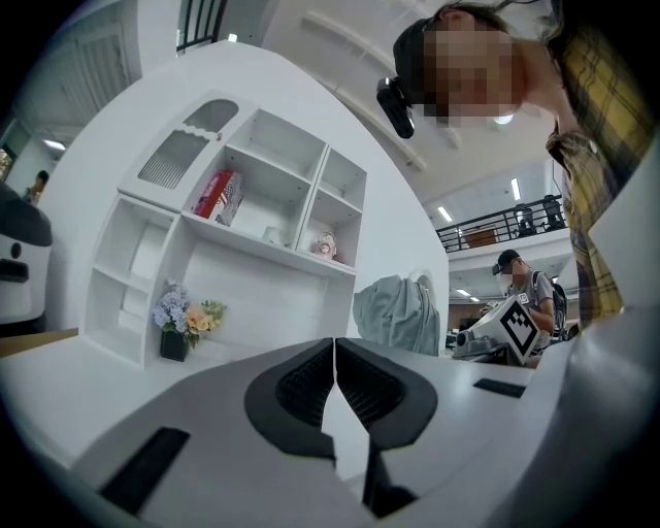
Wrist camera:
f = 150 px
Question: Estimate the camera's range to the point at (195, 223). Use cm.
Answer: 41.5 centimetres

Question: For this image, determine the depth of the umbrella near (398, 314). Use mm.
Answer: 156 millimetres

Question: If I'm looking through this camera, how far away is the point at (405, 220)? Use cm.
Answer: 146.7 centimetres

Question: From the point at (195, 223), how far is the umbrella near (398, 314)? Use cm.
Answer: 61.1 centimetres

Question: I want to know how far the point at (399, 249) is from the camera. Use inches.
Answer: 51.6 inches

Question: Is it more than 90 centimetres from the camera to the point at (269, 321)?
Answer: nope

